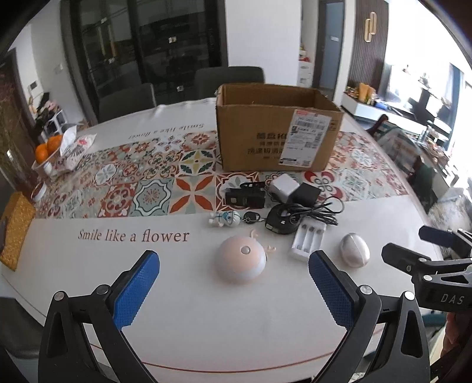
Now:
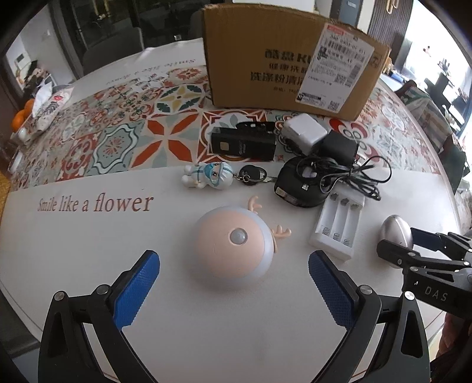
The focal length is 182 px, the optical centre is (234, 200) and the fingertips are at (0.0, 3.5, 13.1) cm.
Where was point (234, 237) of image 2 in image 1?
[243, 250]
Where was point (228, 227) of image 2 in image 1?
[239, 245]
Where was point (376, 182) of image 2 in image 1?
[333, 213]
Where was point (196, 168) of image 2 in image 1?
[217, 214]
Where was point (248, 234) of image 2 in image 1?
[251, 249]
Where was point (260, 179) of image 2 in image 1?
[256, 220]
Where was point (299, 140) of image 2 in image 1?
[279, 193]
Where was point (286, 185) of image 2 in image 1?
[272, 222]
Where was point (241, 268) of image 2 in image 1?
[248, 266]
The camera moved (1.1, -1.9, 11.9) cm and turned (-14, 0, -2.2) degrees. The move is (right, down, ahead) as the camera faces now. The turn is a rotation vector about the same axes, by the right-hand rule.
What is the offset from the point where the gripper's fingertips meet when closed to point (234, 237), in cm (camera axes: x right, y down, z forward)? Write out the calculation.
Same point in image 1: (243, 250)
Lens distortion: small
Without the rotation = (243, 250) rotated by (14, 0, 2.2) degrees = (242, 205)
Disparity in y = 205 - 237 = -32 px
Pixels from centre = 205 - 200 = 5 px
Depth = (focal length · move down - pixels from centre · move ahead) / disparity = (182 · (-1.9) - 5 · 11.9) / (-32) = (-345.8 - 59.5) / (-32) = -405.3 / (-32) = 12.7 cm
Right of the camera = (x - centre x) · depth / focal length = (234 - 234) · 12.7 / 182 = 0.0 cm
Down from the camera = (y - centre y) · depth / focal length = (237 - 200) · 12.7 / 182 = 2.6 cm
From the fingertips = (right, down, depth) - fingertips = (0.0, 2.6, 12.7) - (0.0, 3.5, 13.1) = (0.0, -0.9, -0.4) cm
Between the fingers? yes
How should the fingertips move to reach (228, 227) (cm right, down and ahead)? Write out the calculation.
Same point in image 1: (239, 245)
Lens distortion: small
Without the rotation = (239, 245) rotated by (14, 0, 2.2) degrees = (238, 200)
Disparity in y = 200 - 227 = -27 px
Pixels from centre = 200 - 200 = 0 px
Depth = (focal length · move down - pixels from centre · move ahead) / disparity = (182 · (-1.9) - 0 · 11.9) / (-27) = (-345.8 - 0) / (-27) = -345.8 / (-27) = 12.8 cm
Right of the camera = (x - centre x) · depth / focal length = (228 - 234) · 12.8 / 182 = -0.4 cm
Down from the camera = (y - centre y) · depth / focal length = (227 - 200) · 12.8 / 182 = 1.9 cm
From the fingertips = (right, down, depth) - fingertips = (-0.4, 1.9, 12.8) - (0.0, 3.5, 13.1) = (-0.4, -1.6, -0.3) cm
Between the fingers? maybe
